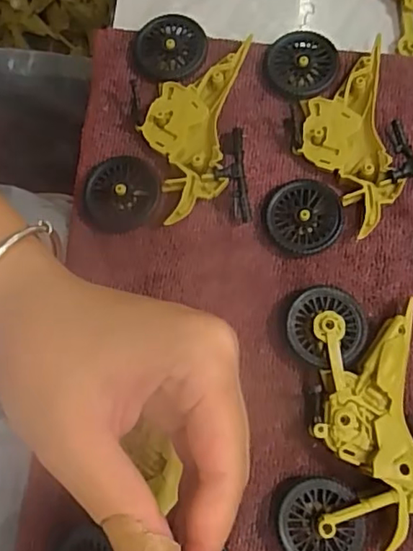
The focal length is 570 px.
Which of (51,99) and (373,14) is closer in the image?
(373,14)

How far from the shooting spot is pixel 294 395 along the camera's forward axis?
0.27 metres

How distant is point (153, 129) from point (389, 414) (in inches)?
6.86

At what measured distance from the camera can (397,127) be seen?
0.27 metres

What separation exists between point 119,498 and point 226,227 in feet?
0.49

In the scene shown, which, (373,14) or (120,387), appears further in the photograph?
(373,14)

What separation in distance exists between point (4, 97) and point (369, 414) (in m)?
0.36

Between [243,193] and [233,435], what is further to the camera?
[243,193]

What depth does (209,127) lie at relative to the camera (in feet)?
0.93

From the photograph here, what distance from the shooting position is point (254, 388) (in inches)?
10.53

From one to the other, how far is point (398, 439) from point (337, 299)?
0.07 m

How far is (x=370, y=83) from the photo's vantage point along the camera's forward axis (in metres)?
0.29

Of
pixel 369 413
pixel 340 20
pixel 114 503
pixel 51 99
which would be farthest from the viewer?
pixel 51 99

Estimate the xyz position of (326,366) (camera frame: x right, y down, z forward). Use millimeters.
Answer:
(55, 41, 261)

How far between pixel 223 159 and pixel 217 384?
0.454 ft

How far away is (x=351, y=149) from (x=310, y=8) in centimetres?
9.1

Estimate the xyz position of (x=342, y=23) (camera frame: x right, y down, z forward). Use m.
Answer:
(0.075, -0.140, 0.310)

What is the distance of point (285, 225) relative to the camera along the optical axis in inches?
10.80

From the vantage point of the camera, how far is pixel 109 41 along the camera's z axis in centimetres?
29.5

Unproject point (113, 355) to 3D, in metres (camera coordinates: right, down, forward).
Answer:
(-0.028, 0.024, 0.172)

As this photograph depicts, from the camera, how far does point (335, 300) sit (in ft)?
0.87

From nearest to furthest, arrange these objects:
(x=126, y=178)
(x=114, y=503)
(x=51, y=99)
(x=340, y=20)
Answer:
(x=114, y=503)
(x=126, y=178)
(x=340, y=20)
(x=51, y=99)

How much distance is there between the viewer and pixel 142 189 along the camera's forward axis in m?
0.28
